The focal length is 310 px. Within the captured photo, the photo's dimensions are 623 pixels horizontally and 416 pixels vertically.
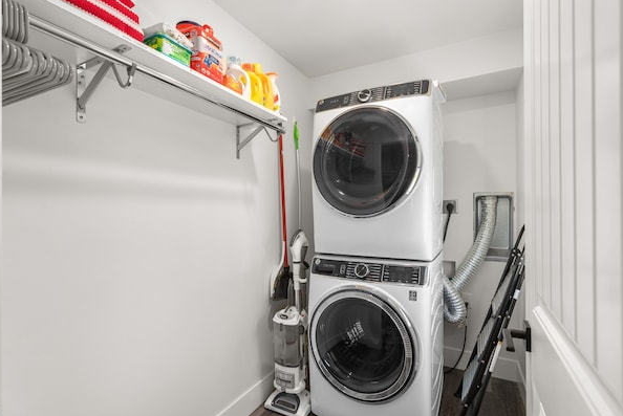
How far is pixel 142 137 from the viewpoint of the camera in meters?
1.38

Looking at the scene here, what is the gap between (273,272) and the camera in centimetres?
225

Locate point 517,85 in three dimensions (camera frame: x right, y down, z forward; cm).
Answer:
(153, -91, 229)

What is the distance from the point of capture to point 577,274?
44 centimetres

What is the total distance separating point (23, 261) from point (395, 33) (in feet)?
7.83

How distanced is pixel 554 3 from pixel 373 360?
5.82 feet

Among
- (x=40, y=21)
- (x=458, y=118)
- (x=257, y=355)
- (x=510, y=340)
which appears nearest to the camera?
(x=40, y=21)

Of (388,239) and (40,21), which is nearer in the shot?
(40,21)

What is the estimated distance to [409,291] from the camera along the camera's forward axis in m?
1.66

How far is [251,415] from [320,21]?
103 inches

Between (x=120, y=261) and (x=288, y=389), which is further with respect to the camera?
(x=288, y=389)

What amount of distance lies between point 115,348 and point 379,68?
2591mm

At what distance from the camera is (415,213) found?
5.63 ft

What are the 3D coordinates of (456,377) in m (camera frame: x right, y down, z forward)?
(1.16, 1.35, 2.47)

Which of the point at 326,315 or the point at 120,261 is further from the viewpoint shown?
the point at 326,315

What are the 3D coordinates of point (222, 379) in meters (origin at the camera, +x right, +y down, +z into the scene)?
(-0.53, 1.02, 1.82)

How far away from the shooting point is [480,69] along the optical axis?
2171 mm

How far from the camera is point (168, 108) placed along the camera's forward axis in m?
1.50

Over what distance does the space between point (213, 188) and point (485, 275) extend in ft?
7.17

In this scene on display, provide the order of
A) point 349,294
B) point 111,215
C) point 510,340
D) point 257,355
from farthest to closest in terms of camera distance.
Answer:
point 257,355 → point 349,294 → point 111,215 → point 510,340

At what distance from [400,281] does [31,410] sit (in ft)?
5.30

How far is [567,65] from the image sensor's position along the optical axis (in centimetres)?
45

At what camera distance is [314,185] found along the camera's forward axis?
6.53ft
